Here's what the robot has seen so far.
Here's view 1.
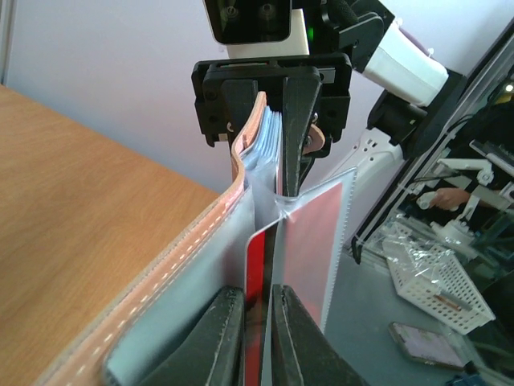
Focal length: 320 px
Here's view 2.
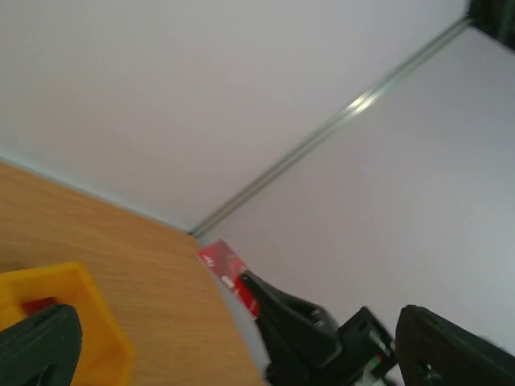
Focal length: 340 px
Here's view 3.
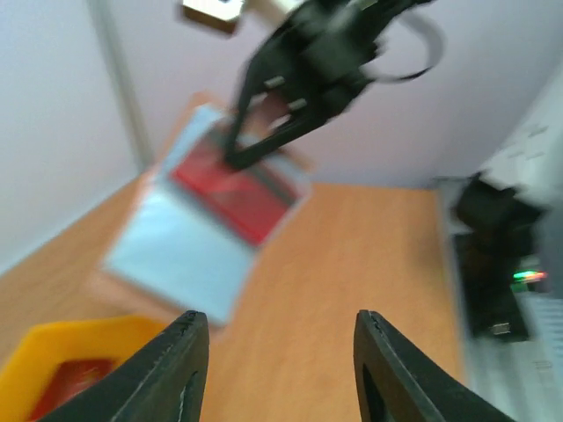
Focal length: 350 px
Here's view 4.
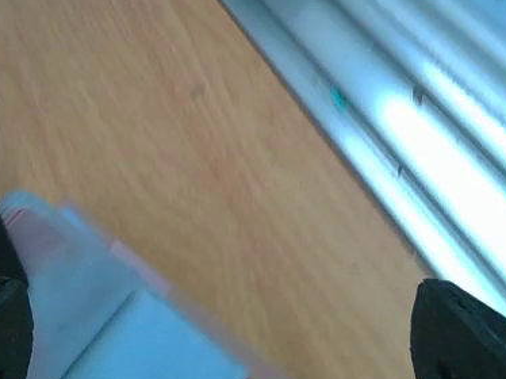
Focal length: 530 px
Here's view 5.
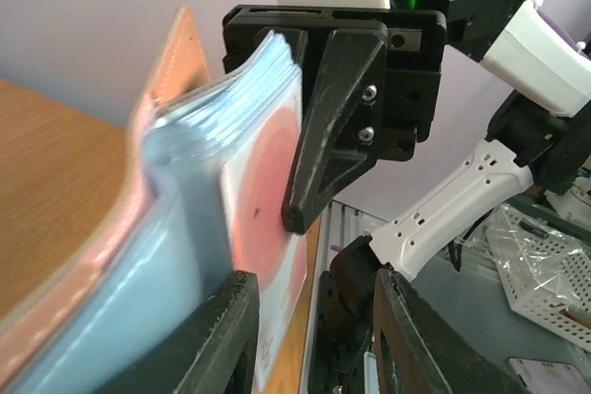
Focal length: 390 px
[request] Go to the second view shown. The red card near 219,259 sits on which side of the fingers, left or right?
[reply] From what I can see, left.
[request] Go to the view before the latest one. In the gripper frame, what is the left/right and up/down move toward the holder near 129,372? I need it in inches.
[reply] It needs 1.3 inches left and 3.6 inches down.
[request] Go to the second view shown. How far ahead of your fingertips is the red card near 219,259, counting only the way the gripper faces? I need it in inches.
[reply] About 5.2 inches.
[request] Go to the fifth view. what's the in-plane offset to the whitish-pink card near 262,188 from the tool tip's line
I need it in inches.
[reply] Go 0.5 inches left and 0.9 inches up.
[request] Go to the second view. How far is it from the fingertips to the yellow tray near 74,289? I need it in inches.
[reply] About 15.9 inches from the yellow tray near 74,289.
